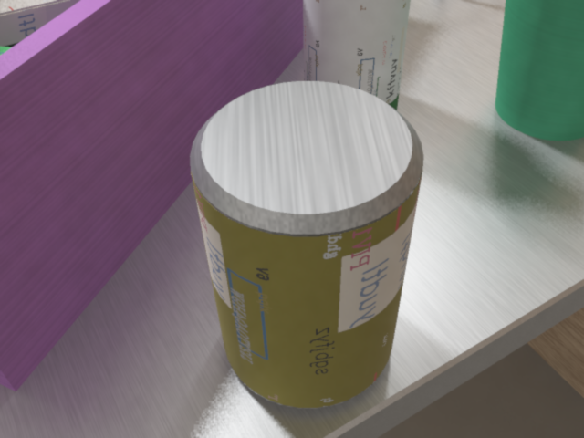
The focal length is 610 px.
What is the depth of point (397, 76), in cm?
35.7
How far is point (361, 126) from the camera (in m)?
0.195
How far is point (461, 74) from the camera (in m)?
0.412
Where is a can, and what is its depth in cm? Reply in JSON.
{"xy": [307, 235], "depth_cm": 16.9}
